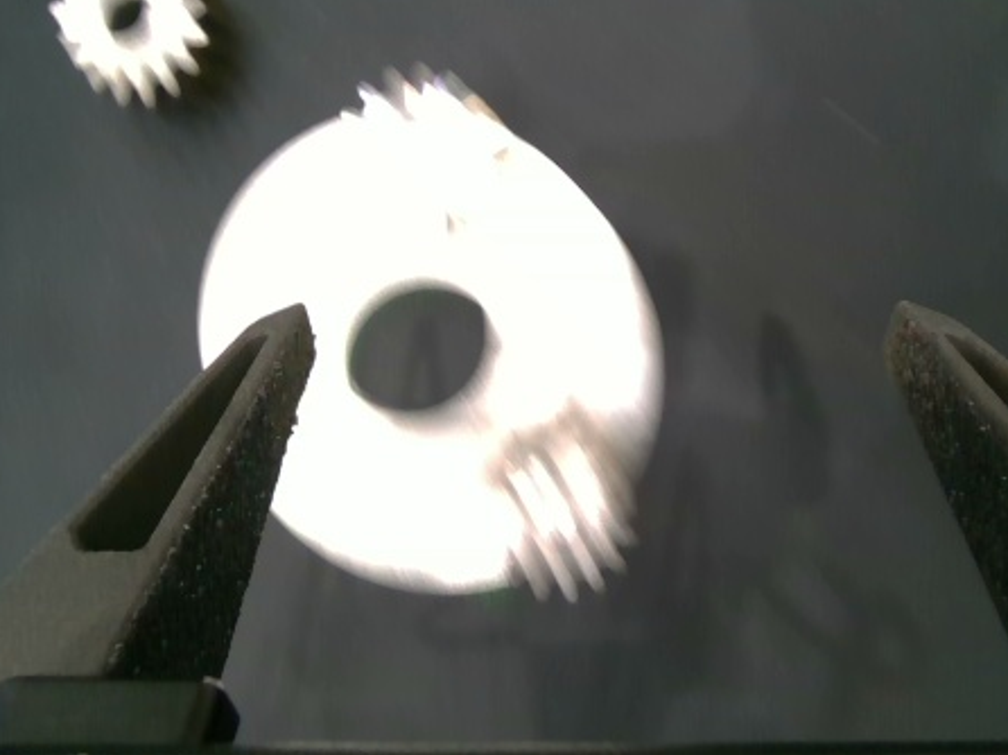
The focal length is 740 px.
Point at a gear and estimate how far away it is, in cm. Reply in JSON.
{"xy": [127, 10], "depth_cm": 20.8}
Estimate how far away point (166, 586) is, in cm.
7.5
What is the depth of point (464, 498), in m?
0.224
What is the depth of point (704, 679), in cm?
23.2
